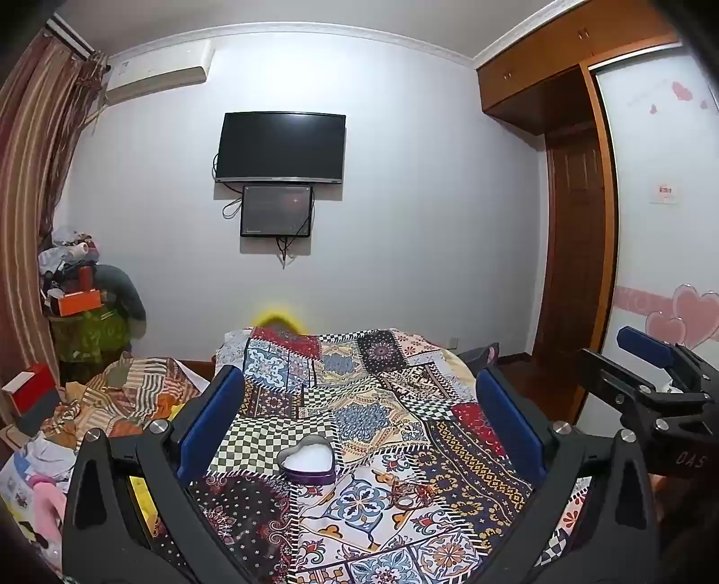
Seen from the camera, the spot at pixel (559, 266) lies at a depth of 1.78 m.
The distance between the lens and the spot at pixel (305, 141) is 1.38 m.
The image puts the spot at pixel (543, 204) at a depth of 1.90 m.
The spot at pixel (392, 272) has a depth from the camera of 1.72 m.
Of the two, the spot at pixel (273, 483) and the spot at pixel (199, 280), the one nearest the camera is the spot at pixel (273, 483).
Measured from the camera, the spot at pixel (269, 139) is 1.33 m away.
Between the spot at pixel (269, 139) and the spot at pixel (543, 204), the distance is 2.15 m.
